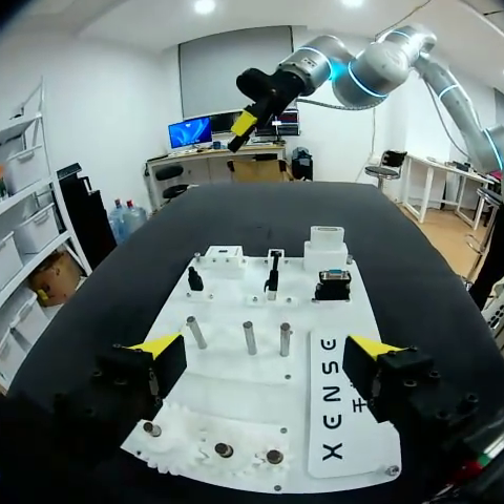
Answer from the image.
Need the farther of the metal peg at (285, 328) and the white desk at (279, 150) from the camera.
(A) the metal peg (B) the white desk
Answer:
B
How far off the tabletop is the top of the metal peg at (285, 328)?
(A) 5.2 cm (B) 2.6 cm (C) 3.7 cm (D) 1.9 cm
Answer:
A
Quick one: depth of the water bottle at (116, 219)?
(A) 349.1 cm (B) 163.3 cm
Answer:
B
